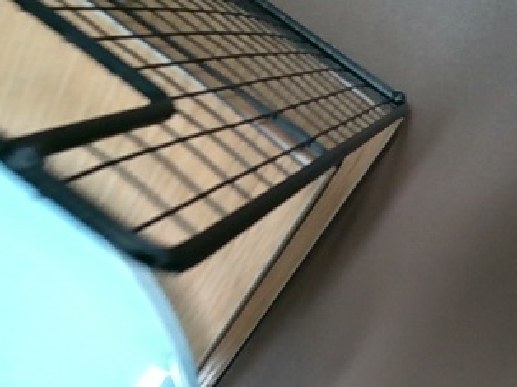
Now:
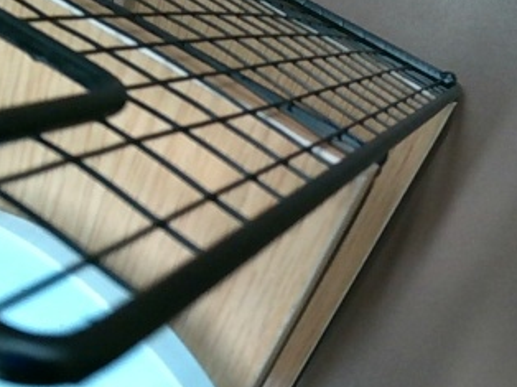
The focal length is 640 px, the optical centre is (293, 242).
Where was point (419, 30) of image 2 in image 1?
[378, 54]
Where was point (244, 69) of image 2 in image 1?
[243, 85]
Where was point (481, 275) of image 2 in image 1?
[410, 265]
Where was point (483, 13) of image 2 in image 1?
[432, 47]
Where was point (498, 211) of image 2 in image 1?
[428, 212]
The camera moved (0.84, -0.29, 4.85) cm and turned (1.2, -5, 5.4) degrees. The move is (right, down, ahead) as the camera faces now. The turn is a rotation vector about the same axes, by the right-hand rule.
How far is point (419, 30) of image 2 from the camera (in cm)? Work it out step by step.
Match in image 1: (378, 54)
Lens distortion: small
Corrected for the turn = (378, 54) rotated by (-1.2, 5, -5.4) degrees = (417, 56)
Parallax in y = 56 − 30 = 26 px
Pixels from centre = 56 − 242 = -186 px
Depth = (focal length × move down − pixels from centre × move ahead) / parallax = (640 × (-0.29) − (-186) × 4.85) / 26 = (-185.6 − (-902.1)) / 26 = 716.5 / 26 = 27.6 cm
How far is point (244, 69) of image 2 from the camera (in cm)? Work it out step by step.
Match in image 1: (243, 85)
Lens distortion: small
Corrected for the turn = (243, 85) rotated by (-1.2, 5, -5.4) degrees = (285, 102)
Parallax in x = 285 − 244 = 41 px
Pixels from centre = 285 − 293 = -8 px
Depth = (focal length × move right − pixels from centre × move ahead) / parallax = (640 × 0.84 − (-8) × 4.85) / 41 = (537.6 − (-38.8)) / 41 = 576.4 / 41 = 14.1 cm
